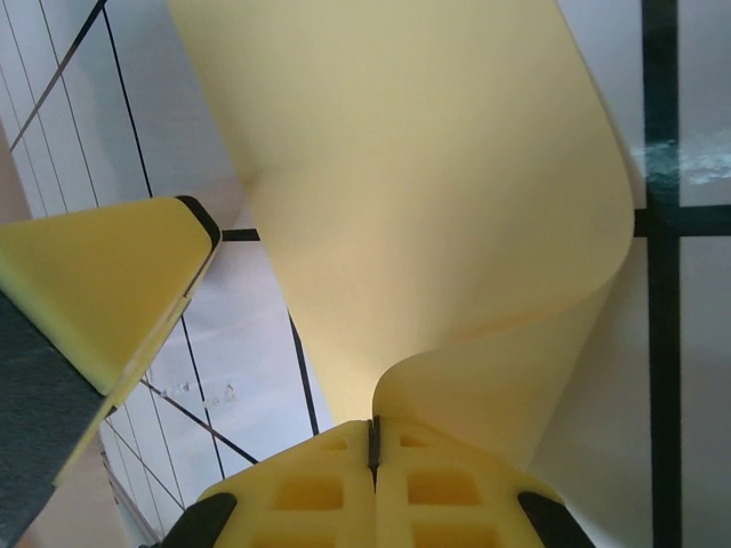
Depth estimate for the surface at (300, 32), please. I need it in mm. Around 103 millimetres.
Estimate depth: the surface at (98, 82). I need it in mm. Around 217 millimetres.
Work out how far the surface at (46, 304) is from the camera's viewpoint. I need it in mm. Around 72 millimetres.
